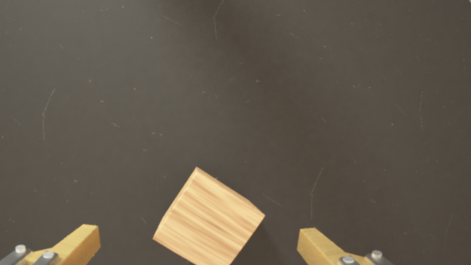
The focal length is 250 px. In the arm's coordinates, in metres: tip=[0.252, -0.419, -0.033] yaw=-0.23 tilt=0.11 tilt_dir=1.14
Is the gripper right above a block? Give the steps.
Block: pixel (208, 223)
Spot straight below the gripper: (198, 237)
Offset right in the image: about 0.005 m
Offset up in the image: about 0.007 m
Image right, in the arm's axes = (cos(yaw), sin(yaw)) = (cos(-0.23), sin(-0.23)) = (0.974, -0.228)
Image up, in the arm's axes = (-sin(yaw), cos(yaw)) = (0.228, 0.974)
Move = offset right * image right + offset up * image up = 0.005 * (0.974, -0.228) + 0.007 * (0.228, 0.974) = (0.006, 0.006) m
Target = tip + move = (0.252, -0.419) + (0.006, 0.006) = (0.258, -0.413) m
Distance to move = sqrt(0.006^2 + 0.006^2) = 0.008 m
Lined up (within 0.02 m)? 0.008 < 0.02, so yes
